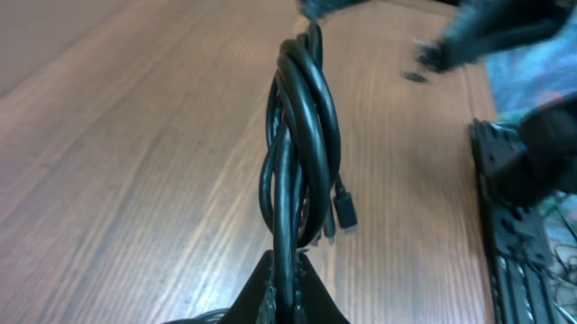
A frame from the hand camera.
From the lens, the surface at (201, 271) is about 33 cm away.
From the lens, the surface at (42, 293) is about 31 cm away.
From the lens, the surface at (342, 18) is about 69 cm away.
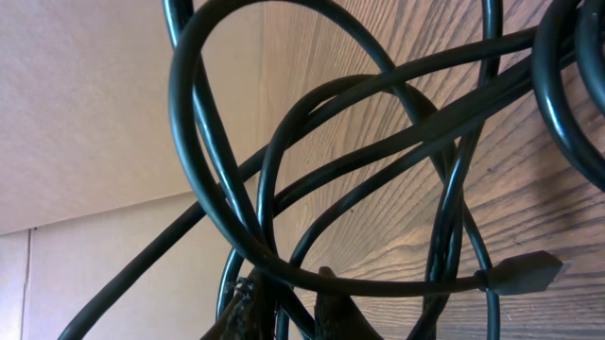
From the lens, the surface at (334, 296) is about 7 cm away.
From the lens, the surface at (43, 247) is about 84 cm away.
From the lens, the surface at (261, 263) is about 7 cm away.
